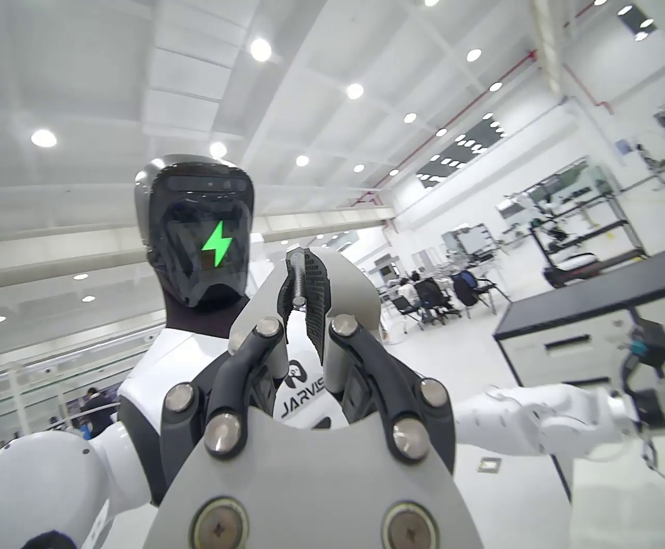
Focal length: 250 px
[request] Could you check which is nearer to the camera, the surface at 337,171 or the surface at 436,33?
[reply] The surface at 436,33
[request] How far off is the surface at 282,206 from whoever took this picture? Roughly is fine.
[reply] 5.9 metres
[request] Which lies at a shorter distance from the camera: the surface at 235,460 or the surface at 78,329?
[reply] The surface at 235,460
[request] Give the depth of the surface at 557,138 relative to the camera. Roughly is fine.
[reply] 4.4 metres
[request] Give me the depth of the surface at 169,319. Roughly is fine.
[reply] 0.4 metres
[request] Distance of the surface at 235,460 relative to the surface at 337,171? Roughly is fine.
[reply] 6.0 metres
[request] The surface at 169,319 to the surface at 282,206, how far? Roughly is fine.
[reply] 5.7 metres
